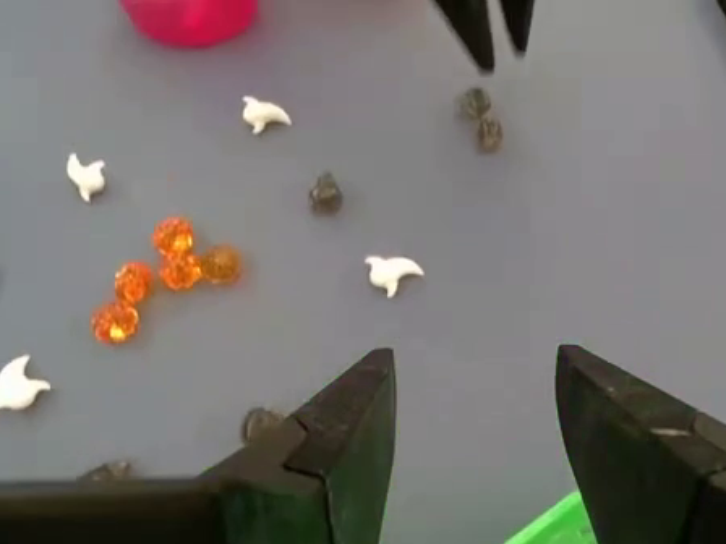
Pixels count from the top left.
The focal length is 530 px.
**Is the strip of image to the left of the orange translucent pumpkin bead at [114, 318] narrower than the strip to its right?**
yes

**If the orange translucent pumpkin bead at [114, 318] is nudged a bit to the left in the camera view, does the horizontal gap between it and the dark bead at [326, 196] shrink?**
no

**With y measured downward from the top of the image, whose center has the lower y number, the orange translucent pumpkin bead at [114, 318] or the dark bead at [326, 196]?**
the dark bead

